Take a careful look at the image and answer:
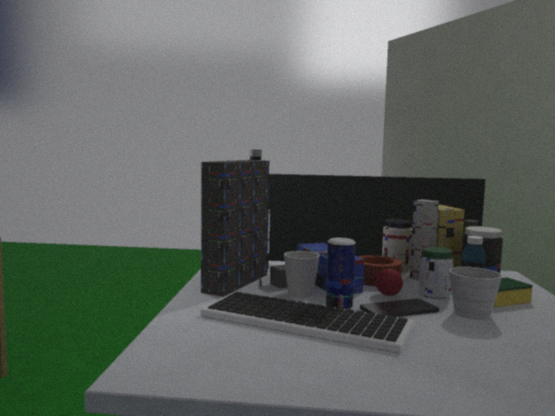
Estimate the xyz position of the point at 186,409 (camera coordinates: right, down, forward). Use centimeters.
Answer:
(-11.4, 25.1, 62.7)

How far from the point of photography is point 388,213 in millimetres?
1667

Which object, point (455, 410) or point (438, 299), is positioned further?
point (438, 299)

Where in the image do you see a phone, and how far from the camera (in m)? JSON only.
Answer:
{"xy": [400, 308], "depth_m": 0.978}

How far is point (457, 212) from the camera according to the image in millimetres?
1225

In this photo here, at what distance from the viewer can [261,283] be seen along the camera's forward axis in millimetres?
1134

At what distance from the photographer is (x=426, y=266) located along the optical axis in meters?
1.069

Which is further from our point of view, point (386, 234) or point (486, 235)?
point (386, 234)

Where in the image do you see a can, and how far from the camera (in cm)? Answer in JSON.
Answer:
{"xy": [340, 272], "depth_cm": 96.4}

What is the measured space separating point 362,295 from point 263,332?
0.309 m

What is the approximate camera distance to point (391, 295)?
1.071 metres

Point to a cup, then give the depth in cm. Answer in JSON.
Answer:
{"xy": [301, 272], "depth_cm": 104.1}

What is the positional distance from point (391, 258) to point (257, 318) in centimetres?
46.5

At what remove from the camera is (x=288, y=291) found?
1.071 meters

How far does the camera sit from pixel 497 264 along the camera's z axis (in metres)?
1.153

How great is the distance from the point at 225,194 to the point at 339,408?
1.700ft

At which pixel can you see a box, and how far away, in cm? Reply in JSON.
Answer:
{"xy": [234, 224], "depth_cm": 106.3}

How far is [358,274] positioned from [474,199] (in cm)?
73.4

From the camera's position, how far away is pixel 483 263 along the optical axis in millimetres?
1102

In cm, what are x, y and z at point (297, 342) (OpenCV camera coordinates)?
(3.2, 21.6, 81.4)

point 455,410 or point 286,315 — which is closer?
point 455,410
